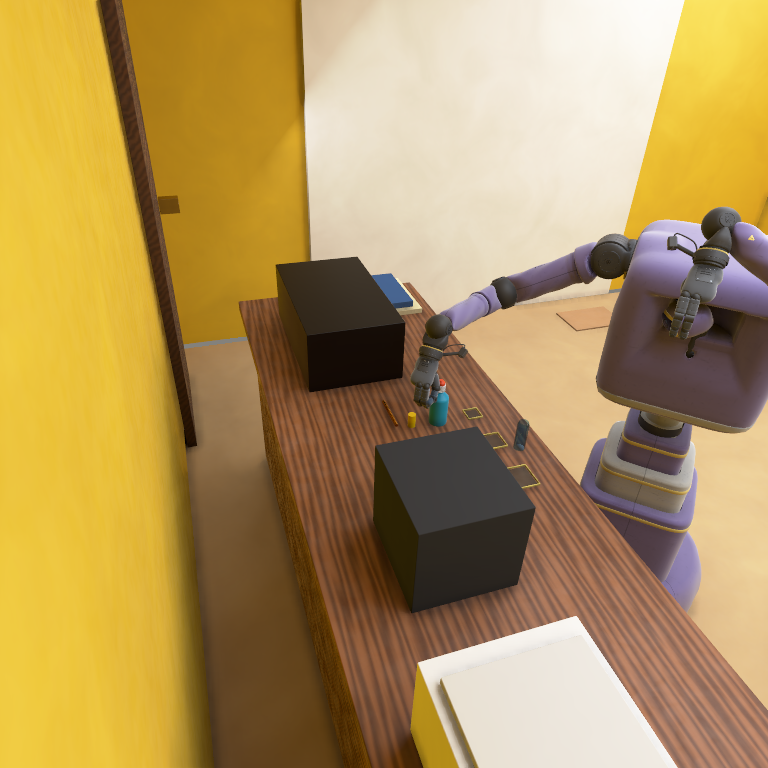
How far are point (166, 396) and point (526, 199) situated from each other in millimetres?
2515

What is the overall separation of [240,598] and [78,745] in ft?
5.616

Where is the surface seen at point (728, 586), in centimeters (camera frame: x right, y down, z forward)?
(126.0, 74.1, 222.7)

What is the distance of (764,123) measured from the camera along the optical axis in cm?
395.5

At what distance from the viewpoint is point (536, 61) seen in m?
3.219

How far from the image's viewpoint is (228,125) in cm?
296.8

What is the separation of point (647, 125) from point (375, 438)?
3.044m

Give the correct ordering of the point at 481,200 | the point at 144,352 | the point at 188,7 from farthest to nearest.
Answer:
the point at 481,200
the point at 188,7
the point at 144,352

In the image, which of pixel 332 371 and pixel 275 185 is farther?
pixel 275 185

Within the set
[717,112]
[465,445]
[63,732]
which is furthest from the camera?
[717,112]

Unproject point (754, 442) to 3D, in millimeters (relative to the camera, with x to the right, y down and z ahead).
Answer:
(1783, 282, 2931)

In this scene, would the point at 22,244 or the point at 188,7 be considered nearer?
the point at 22,244

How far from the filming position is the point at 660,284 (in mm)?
1468

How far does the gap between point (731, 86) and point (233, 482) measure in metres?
3.738

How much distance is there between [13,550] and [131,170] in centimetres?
202.9

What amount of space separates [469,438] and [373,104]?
234.3 cm

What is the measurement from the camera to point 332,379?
184.4cm

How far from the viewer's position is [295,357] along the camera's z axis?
2.009m

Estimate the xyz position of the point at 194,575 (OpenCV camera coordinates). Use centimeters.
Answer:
(-64.4, 65.1, 207.1)

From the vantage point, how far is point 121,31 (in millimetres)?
1899

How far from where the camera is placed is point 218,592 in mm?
2139

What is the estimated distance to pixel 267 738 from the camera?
1.740 metres

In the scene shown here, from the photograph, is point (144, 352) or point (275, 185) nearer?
point (144, 352)
